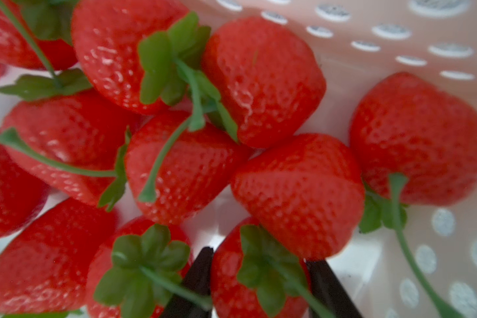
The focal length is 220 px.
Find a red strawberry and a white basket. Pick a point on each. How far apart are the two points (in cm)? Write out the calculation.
Red strawberry: pixel (258, 62), depth ~ 6.6 cm
White basket: pixel (468, 12), depth ~ 4.5 cm
Offset in the image plane ~ 4.3 cm
Depth offset = 6.6 - 4.5 = 2.1 cm
Total distance = sqrt(offset in the image plane**2 + depth offset**2) = sqrt(4.3**2 + 2.1**2) = 4.8 cm
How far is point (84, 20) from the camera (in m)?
0.064
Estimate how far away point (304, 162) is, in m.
0.066
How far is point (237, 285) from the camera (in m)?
0.073
